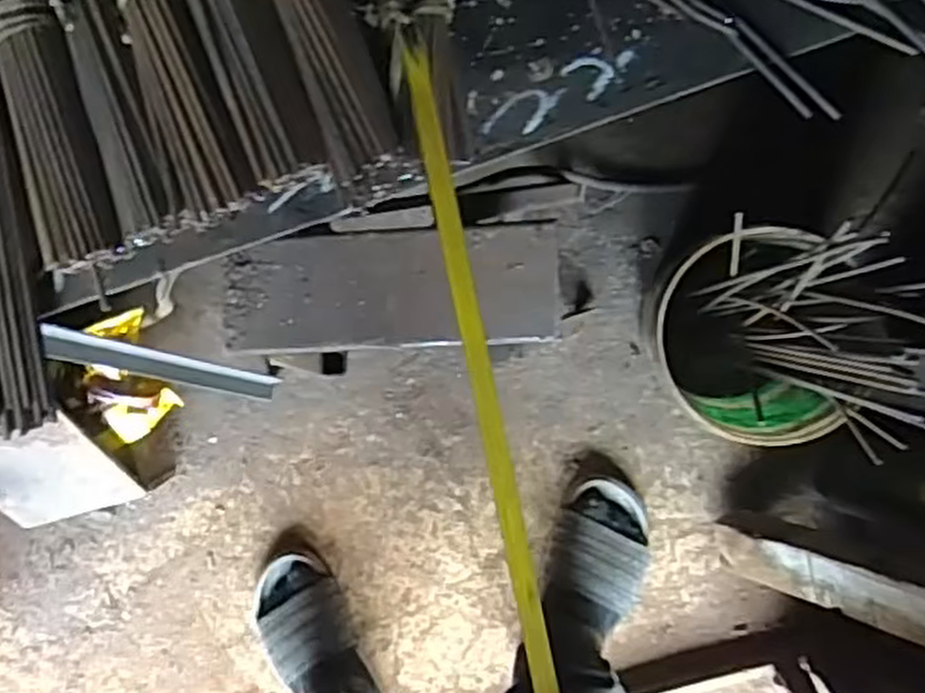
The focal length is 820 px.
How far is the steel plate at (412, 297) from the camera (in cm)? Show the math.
Edges: (223, 299), (558, 281)
True span ≈ 28.1 cm
Apparent span = √((558 - 223)² + (299 - 281)²) = 335 px
Depth = focal length × true span / apparent span = 820 × 28.1 / 335 = 68.8 cm
